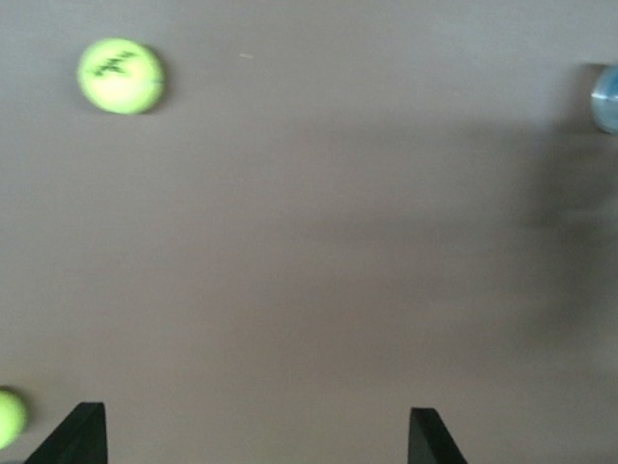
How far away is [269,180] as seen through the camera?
1.865ft

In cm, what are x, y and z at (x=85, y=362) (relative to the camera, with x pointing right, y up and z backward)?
(-26.7, -15.6, -59.9)

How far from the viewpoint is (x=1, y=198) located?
0.533m

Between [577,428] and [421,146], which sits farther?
[577,428]

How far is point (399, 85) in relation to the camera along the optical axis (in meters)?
0.559

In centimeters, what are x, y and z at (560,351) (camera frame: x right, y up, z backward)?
(33.4, -16.0, -68.9)

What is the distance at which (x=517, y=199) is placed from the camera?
61.7 cm

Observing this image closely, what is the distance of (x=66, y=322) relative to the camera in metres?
0.582

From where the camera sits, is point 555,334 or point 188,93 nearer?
point 188,93

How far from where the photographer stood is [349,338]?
2.096 ft

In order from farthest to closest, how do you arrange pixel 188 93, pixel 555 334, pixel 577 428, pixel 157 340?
pixel 577 428 > pixel 555 334 > pixel 157 340 > pixel 188 93

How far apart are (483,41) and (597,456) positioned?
61.2cm

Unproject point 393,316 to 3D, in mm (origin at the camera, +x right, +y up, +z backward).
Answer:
(104, -104, -639)

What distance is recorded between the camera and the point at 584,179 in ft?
2.039

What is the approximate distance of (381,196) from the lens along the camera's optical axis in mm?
592

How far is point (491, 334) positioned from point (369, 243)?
21.1 centimetres

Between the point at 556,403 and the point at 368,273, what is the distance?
34.3 centimetres

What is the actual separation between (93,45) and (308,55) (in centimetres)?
21.6

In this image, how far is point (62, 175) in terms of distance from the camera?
21.07 inches

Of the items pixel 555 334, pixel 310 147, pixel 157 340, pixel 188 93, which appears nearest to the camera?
pixel 188 93

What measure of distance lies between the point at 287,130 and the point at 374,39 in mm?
131

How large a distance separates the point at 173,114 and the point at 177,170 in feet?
0.192

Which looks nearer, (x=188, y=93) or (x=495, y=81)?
(x=188, y=93)
